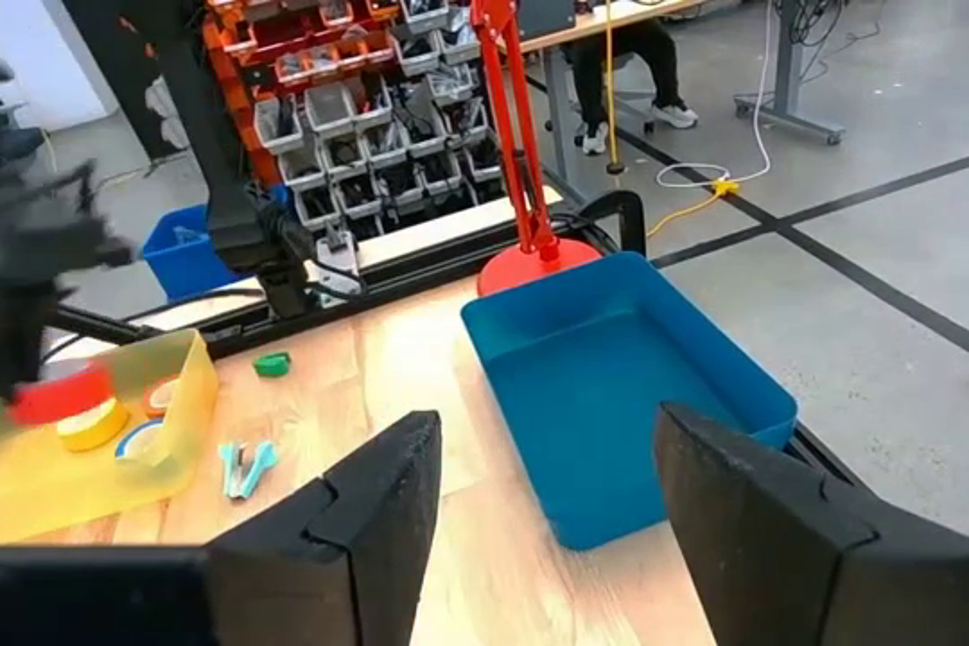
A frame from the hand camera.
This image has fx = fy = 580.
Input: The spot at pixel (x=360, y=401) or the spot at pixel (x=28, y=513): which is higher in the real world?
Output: The spot at pixel (x=28, y=513)
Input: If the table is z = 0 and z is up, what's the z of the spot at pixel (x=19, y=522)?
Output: 1.9 cm
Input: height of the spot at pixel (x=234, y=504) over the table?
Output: 0.0 cm
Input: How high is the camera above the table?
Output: 37.9 cm
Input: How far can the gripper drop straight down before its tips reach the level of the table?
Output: 29.8 cm
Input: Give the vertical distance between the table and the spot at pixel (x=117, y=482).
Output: 3.0 cm
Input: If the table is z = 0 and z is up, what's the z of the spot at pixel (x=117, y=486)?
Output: 2.5 cm
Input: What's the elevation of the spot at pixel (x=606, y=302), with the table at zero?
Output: 1.7 cm
